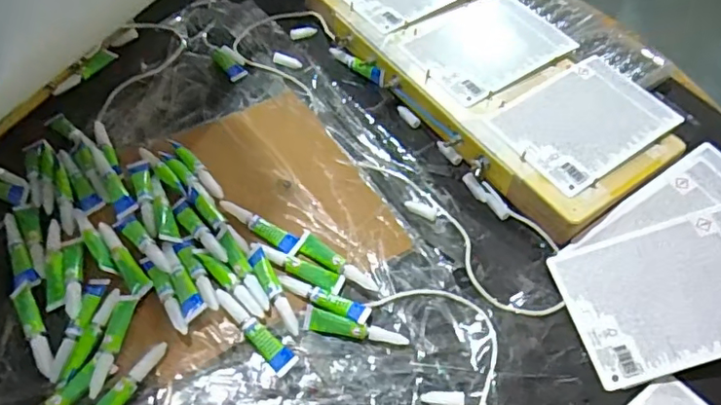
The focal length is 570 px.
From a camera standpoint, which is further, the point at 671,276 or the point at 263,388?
the point at 671,276

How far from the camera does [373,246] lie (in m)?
0.502

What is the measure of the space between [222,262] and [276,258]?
43 mm

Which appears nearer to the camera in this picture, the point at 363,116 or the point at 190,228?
the point at 190,228

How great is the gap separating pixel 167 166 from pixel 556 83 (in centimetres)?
39.5

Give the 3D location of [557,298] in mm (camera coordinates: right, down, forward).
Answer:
(165, 80, 476)

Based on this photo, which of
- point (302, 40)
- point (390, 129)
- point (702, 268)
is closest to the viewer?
point (702, 268)

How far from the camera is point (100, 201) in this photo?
0.502m

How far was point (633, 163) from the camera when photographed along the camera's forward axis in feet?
1.719

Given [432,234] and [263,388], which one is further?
[432,234]

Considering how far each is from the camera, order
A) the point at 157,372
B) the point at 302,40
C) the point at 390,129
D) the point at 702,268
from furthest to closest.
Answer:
the point at 302,40 → the point at 390,129 → the point at 702,268 → the point at 157,372

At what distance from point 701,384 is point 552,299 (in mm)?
124

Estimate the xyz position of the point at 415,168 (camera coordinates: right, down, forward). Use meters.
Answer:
(0.054, -0.033, 0.560)

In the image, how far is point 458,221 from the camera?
52.4cm

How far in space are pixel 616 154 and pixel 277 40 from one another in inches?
15.28

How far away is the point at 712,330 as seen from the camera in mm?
446

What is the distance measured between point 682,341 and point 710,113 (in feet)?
1.024

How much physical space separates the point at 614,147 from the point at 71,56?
1.556 feet

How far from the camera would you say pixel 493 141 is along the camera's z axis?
535 mm

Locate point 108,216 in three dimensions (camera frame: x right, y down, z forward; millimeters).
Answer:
(-219, 12, 494)

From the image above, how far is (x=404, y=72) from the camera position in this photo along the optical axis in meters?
0.588

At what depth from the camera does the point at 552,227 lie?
50.6 cm

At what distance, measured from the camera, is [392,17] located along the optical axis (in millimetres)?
639
